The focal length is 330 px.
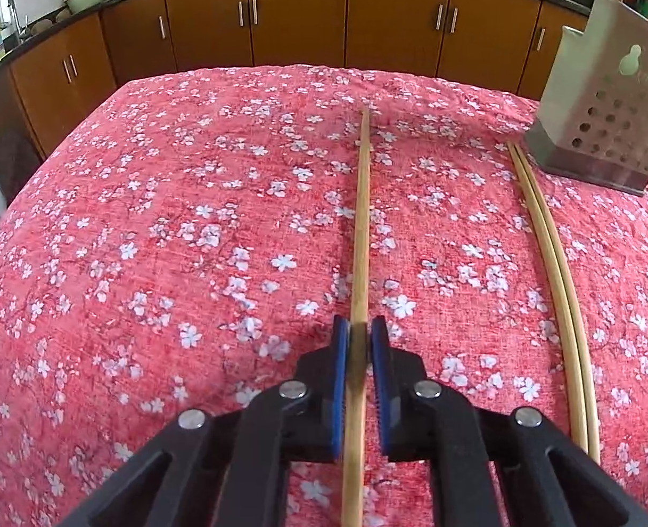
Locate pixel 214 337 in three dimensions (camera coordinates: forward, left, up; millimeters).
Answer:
(135, 48, -32)

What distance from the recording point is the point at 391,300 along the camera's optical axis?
144 millimetres

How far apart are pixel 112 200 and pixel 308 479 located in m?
0.20

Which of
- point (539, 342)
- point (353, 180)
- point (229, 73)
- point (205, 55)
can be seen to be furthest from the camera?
point (205, 55)

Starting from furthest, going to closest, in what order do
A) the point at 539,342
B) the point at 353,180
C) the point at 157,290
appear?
1. the point at 353,180
2. the point at 157,290
3. the point at 539,342

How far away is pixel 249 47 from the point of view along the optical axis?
1.13m

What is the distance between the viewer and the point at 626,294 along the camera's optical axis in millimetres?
136

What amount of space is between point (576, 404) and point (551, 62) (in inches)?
60.21

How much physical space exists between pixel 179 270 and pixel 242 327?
0.05 metres

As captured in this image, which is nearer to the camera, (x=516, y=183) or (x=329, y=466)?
(x=329, y=466)

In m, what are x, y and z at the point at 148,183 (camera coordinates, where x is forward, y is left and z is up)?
(0.198, 0.122, 0.053)

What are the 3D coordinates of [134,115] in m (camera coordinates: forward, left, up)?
(0.263, 0.193, 0.142)

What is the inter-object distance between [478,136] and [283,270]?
0.621ft

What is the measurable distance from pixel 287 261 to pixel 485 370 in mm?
104

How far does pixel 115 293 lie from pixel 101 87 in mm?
1665

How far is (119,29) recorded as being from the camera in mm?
1017

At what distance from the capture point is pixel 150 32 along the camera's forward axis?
1053 mm

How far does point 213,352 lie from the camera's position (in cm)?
13.1

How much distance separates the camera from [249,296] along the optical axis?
0.15 m

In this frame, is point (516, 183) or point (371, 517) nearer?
point (371, 517)

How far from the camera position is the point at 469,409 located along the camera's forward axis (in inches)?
2.62

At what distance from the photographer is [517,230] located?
167 millimetres

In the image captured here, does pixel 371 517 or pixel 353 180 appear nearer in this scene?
pixel 371 517
